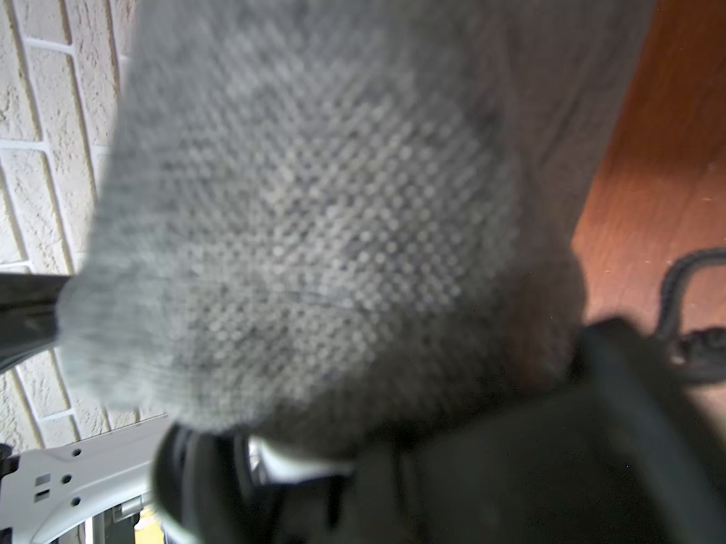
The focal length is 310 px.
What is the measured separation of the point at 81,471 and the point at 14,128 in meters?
0.429

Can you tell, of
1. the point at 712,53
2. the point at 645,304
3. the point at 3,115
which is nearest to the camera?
the point at 712,53

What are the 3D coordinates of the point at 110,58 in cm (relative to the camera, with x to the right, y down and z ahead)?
(-37.0, -29.2, 43.6)

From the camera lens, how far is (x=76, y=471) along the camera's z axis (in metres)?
0.275

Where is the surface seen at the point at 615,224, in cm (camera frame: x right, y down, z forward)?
(14.4, -2.6, 17.6)

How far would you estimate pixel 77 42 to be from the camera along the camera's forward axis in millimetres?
413

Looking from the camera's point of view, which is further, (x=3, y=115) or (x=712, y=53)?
(x=3, y=115)

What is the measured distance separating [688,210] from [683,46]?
72mm

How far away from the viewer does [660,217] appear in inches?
6.33

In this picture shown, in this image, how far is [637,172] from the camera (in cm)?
16.5

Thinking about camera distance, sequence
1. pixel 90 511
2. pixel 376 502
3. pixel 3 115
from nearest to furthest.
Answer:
pixel 376 502 < pixel 90 511 < pixel 3 115

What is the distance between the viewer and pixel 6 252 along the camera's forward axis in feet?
1.402

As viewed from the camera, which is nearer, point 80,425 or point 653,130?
point 653,130

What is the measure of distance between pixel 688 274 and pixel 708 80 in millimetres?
85

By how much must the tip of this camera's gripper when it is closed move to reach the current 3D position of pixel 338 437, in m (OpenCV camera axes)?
(-0.005, -0.012, -0.023)

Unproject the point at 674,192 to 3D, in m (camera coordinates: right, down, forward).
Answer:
(0.157, -0.038, 0.156)

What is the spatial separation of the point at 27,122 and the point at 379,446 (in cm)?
61.3

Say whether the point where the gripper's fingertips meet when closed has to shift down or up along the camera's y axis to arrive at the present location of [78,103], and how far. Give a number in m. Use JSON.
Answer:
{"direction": "up", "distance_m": 0.275}

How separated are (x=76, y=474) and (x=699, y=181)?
19.10 inches

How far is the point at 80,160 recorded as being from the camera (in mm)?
445

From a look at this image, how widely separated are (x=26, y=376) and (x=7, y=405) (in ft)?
0.158

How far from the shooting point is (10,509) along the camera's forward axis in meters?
0.250

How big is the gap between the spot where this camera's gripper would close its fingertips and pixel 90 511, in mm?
324

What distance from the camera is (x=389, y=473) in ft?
0.216

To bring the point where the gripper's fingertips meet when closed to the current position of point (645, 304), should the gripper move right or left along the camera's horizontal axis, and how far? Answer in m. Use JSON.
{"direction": "right", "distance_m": 0.156}

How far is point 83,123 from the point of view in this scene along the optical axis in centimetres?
43.8
